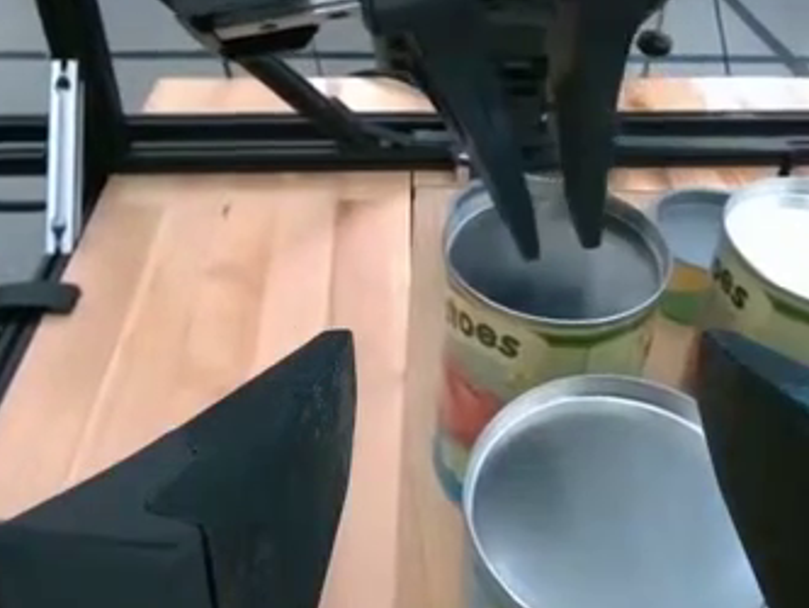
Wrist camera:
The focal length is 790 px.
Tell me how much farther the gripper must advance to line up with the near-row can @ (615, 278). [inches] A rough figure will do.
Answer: 5 inches.
